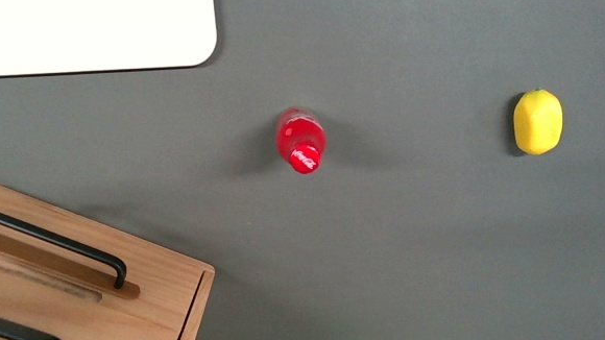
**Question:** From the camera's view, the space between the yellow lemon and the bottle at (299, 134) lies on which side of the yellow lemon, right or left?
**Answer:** Left

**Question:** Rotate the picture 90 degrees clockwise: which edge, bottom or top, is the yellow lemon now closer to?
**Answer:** Bottom

